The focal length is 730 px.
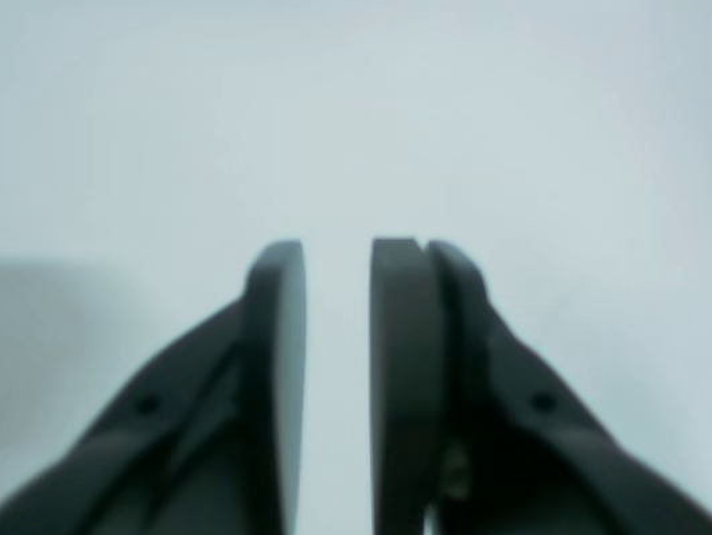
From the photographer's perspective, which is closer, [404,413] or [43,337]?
[404,413]

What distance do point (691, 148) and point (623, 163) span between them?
1.5cm

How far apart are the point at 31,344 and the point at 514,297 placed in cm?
12.4

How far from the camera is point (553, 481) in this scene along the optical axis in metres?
0.07

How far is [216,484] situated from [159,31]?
0.14 meters

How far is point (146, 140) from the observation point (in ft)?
0.61

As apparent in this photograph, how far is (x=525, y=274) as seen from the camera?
0.564ft

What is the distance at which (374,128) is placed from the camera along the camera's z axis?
178 mm

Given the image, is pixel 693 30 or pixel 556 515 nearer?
pixel 556 515

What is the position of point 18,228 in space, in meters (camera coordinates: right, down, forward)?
(-0.088, -0.010, 0.192)

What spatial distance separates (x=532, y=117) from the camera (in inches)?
6.80

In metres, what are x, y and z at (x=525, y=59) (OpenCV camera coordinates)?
(0.039, -0.047, 0.173)

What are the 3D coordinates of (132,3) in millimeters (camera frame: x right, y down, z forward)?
(-55, -65, 188)

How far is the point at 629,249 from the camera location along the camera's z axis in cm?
16.9

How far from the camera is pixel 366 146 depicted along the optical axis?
0.18 metres

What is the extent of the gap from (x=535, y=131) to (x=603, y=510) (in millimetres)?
121

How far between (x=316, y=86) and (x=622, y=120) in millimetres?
71

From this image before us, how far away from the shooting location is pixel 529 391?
8.6 centimetres

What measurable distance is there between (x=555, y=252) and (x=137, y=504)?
124 mm

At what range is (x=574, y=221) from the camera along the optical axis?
6.73 inches
